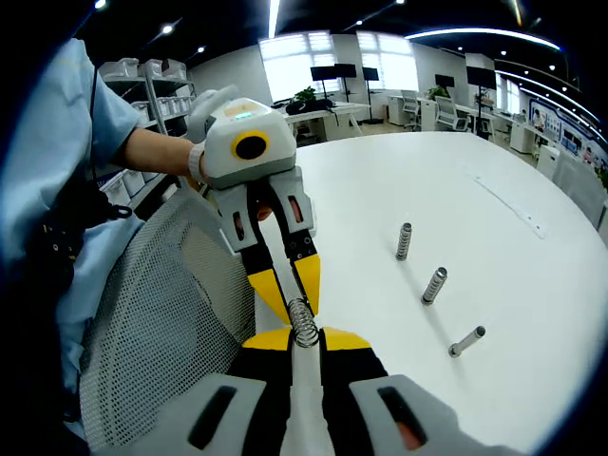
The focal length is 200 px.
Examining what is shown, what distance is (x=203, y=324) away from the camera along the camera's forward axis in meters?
0.213

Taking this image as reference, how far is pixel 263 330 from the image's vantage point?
0.736 feet

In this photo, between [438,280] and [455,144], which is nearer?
[438,280]

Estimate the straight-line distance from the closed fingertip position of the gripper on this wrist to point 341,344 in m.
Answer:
0.043

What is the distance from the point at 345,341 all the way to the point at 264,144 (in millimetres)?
137

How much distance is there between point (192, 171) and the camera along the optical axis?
21.0 cm

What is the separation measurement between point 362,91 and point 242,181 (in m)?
4.873

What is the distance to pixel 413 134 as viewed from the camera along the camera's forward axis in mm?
740

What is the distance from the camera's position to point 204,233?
0.295m

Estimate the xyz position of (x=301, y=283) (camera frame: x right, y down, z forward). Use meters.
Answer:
(-0.005, 0.038, 0.155)

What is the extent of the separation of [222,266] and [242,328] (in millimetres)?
105

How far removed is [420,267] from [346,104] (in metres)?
2.438

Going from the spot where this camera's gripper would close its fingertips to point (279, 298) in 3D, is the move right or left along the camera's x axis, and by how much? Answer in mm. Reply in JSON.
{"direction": "left", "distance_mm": 25}

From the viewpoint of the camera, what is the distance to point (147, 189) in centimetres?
125.7

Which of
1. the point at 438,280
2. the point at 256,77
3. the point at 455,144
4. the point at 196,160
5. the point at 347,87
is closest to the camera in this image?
the point at 438,280

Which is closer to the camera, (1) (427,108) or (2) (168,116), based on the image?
(2) (168,116)

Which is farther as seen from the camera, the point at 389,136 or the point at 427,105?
the point at 427,105

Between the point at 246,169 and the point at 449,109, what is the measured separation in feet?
11.996

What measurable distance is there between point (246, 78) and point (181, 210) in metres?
4.609

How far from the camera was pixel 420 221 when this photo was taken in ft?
1.050

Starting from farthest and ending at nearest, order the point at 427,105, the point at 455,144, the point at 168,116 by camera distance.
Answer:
the point at 427,105
the point at 168,116
the point at 455,144

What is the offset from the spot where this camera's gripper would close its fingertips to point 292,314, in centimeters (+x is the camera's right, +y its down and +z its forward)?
(-1.6, -0.3, 1.4)

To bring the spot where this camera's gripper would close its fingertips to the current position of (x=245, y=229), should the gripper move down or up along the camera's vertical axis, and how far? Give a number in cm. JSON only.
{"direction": "up", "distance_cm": 6.6}

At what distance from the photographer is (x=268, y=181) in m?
0.176

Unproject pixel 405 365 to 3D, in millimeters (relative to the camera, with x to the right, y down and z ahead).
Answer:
(103, 138, 161)

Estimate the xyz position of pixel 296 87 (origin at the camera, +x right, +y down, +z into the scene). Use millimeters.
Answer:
(-237, -3176, 3480)

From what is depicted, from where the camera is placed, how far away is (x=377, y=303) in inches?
8.95
